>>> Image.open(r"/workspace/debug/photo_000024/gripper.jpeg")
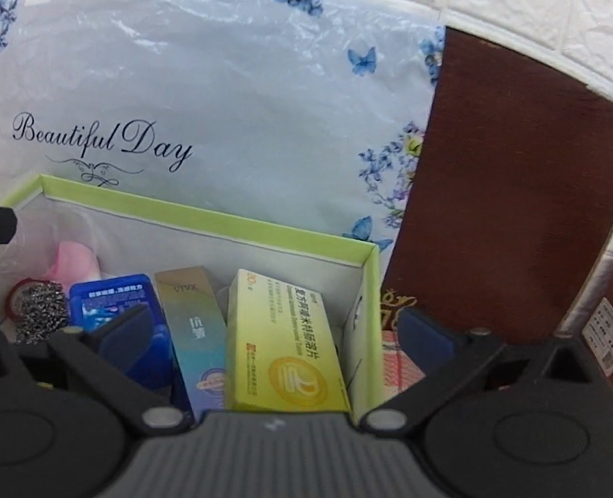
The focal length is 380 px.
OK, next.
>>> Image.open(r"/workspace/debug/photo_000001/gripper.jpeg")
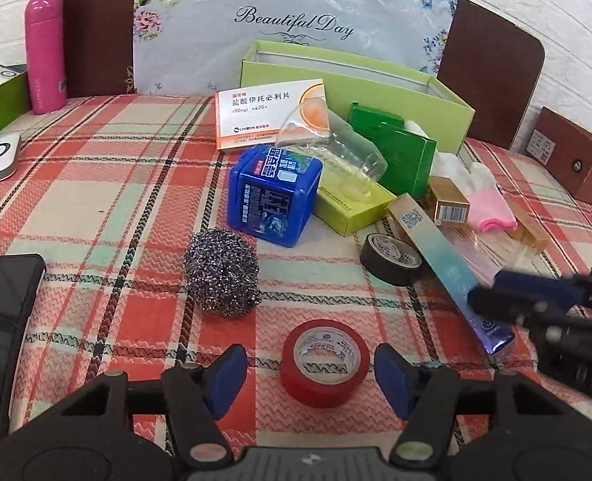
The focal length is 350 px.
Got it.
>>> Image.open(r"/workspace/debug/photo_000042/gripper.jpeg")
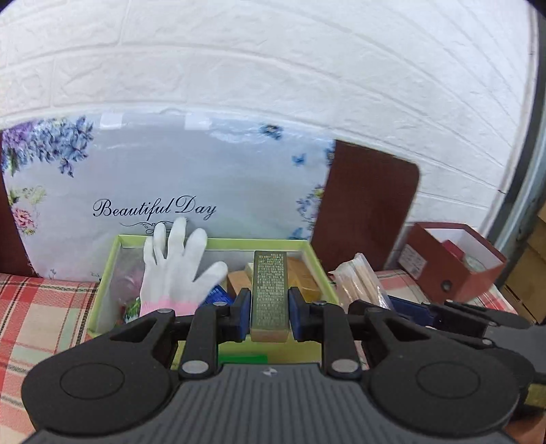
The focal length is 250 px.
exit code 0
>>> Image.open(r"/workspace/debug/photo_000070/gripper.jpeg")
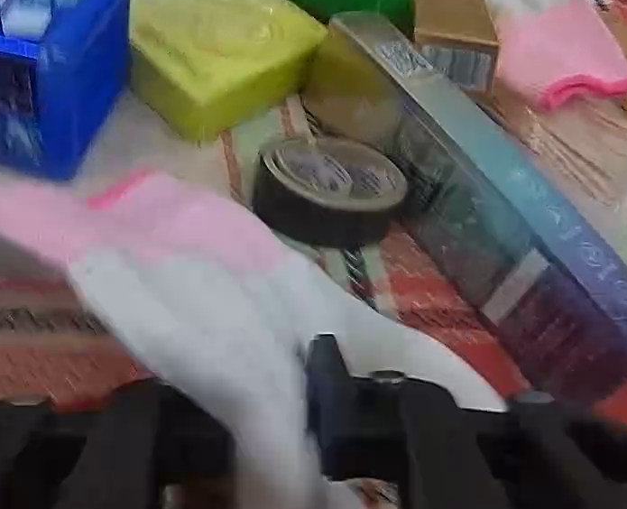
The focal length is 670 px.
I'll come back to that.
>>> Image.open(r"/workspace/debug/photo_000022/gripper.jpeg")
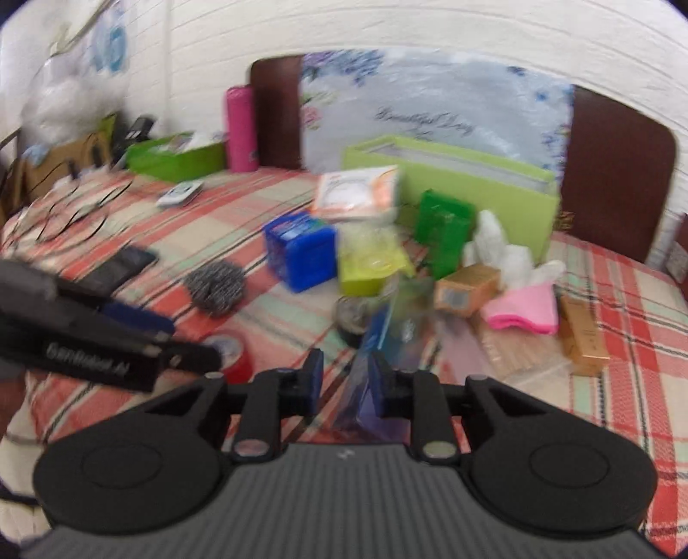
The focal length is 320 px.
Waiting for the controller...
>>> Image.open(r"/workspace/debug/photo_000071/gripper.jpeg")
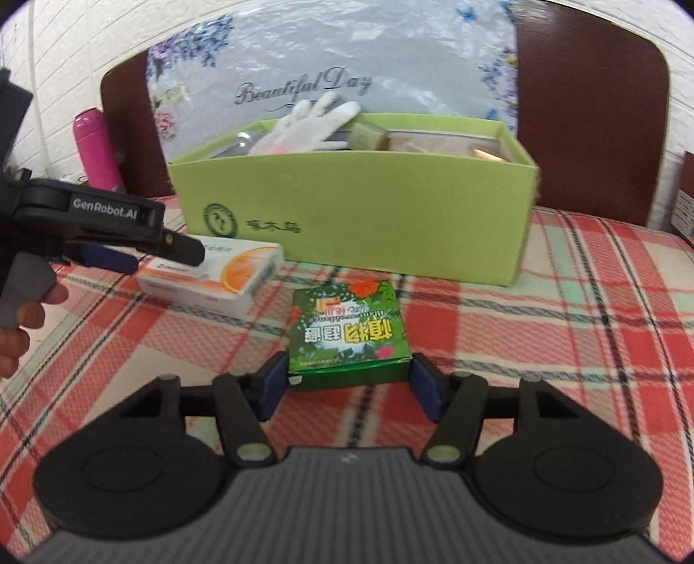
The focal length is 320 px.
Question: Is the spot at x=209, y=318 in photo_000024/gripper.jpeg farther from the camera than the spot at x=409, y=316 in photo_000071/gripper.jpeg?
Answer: Yep.

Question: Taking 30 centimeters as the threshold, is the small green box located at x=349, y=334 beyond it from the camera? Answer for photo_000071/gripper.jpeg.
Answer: Nope.

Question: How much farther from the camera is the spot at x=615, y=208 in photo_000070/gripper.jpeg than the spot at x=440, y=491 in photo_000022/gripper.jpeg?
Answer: 20.1 centimeters.

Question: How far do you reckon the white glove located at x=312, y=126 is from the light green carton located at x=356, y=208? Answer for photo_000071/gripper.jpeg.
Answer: About 12.3 centimeters.

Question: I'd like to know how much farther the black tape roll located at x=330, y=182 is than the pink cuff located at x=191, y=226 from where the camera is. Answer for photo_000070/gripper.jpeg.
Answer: About 3.0 centimeters.

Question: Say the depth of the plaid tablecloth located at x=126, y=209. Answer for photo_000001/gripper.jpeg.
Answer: About 26.4 centimeters.

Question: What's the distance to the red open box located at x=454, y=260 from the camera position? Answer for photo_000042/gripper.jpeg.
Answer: About 38.3 centimeters.

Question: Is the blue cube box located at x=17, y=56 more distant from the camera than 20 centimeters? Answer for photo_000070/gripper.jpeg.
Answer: Nope.

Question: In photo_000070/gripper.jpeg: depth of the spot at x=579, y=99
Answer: About 25.3 centimeters.

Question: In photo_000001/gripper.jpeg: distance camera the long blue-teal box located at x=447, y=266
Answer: About 21.8 centimeters.

